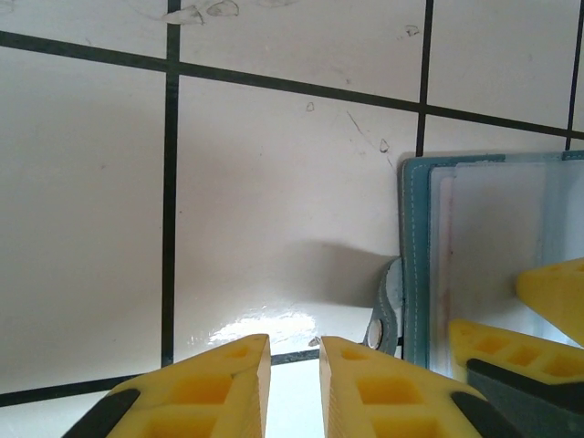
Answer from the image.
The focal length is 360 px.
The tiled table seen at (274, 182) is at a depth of 12.8 centimeters.
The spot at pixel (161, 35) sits 10.9 centimeters from the camera.
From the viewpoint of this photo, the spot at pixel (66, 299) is 10.6 centimeters away.
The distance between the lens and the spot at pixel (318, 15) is 12.8 centimeters.
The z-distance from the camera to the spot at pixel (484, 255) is 16.7 centimeters.
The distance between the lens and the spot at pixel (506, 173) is 17.3 centimeters.
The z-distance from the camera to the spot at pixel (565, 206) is 19.1 centimeters.
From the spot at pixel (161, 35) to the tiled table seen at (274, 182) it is 5.8 centimeters.
